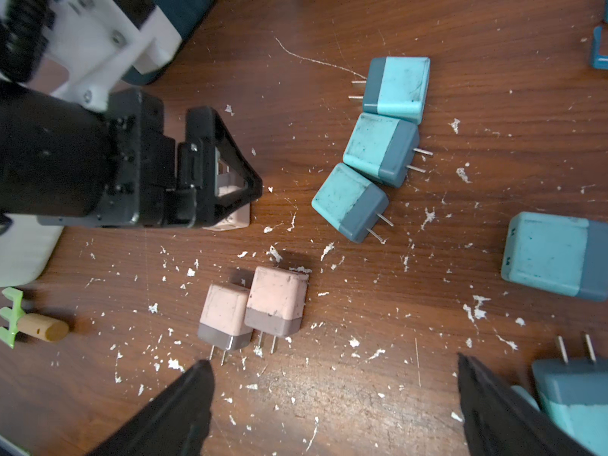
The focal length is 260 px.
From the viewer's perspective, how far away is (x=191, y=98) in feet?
1.037

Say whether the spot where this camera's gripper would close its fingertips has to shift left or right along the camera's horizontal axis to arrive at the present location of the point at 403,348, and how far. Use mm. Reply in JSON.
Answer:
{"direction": "right", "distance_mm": 66}

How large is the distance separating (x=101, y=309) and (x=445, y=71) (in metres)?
0.433

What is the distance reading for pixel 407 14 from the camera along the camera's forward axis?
0.219 meters

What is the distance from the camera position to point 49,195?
0.131 meters

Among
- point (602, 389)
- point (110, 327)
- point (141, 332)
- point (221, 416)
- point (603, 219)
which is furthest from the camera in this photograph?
point (110, 327)

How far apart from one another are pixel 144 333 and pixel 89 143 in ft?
0.735

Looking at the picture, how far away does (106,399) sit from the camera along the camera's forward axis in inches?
11.89

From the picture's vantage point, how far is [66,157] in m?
0.129

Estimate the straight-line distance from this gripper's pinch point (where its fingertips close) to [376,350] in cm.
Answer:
11.4

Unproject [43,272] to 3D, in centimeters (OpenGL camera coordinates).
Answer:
(-36.1, -5.8, -38.9)

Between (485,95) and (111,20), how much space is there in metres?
0.245

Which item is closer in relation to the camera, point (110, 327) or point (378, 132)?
point (378, 132)

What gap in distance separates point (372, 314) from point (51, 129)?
0.209 metres

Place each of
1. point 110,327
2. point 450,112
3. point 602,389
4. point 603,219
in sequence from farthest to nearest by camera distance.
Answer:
point 110,327, point 450,112, point 603,219, point 602,389

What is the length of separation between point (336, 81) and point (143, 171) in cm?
18.2

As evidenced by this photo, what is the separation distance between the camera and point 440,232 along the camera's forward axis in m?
0.184

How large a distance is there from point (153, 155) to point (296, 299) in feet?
0.426

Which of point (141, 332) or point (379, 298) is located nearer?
point (379, 298)

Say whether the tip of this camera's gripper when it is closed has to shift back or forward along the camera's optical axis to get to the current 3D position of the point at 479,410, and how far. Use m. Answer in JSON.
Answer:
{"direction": "back", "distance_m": 0.019}

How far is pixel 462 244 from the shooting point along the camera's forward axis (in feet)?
0.582

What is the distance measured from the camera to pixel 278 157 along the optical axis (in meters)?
0.253

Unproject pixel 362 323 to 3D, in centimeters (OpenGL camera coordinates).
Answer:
(4.7, -7.0, -19.8)

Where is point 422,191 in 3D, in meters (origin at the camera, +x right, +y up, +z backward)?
(0.094, 0.026, -0.194)

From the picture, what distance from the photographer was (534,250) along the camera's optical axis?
139mm

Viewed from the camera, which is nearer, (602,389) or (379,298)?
(602,389)

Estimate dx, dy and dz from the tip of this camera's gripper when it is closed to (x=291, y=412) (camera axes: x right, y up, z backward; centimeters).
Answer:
(-1.8, -9.1, -11.7)
